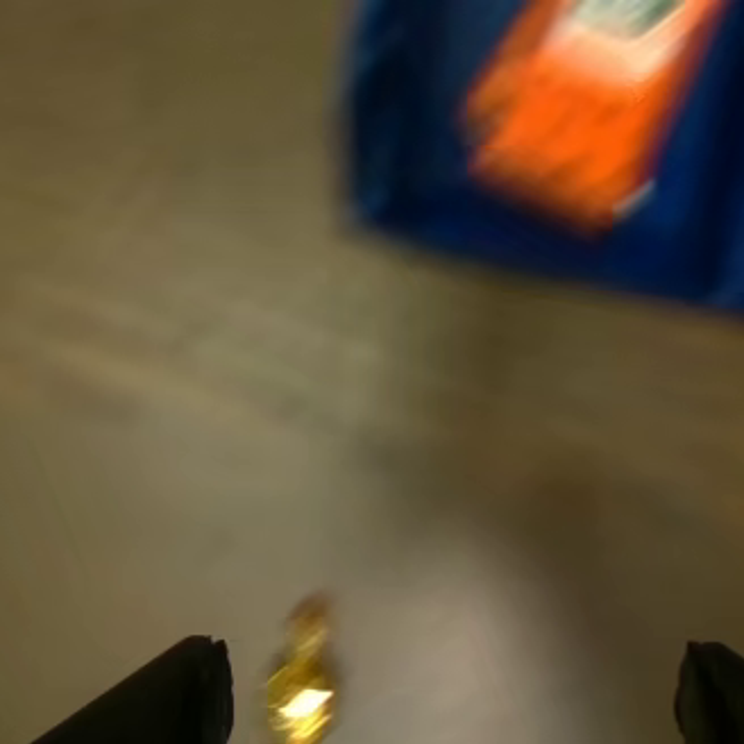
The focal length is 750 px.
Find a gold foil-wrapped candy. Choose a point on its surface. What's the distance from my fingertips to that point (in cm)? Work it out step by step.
Where the fingertips would meet: at (465, 643), depth ≈ 9.9 cm
Gold foil-wrapped candy: at (302, 683), depth ≈ 22.1 cm
Ahead = object depth − fingertip depth = 22.1 − 9.9 = 12.2 cm
Right of the fingertips ≈ -4.8 cm
Down from the fingertips ≈ 5.0 cm
Total distance = √(ahead² + right² + down²) = √(12.2² + (-4.8)² + 5.0²) = 14.0 cm
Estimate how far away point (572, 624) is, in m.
0.22
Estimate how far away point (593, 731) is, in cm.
22.2
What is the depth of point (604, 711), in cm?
22.2
